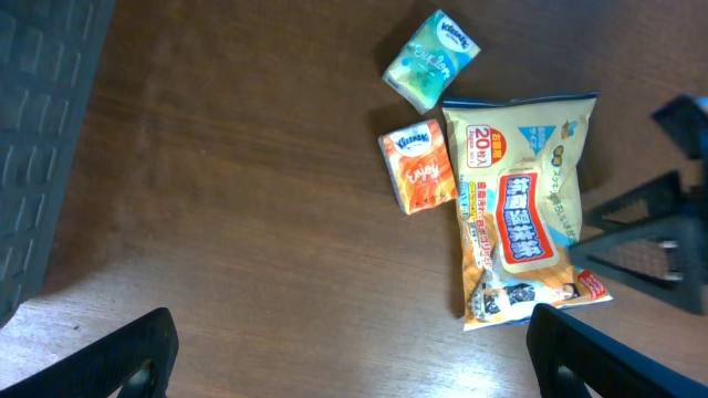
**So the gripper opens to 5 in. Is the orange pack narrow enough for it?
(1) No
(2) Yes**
(2)

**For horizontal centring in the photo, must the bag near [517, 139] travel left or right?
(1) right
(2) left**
(2)

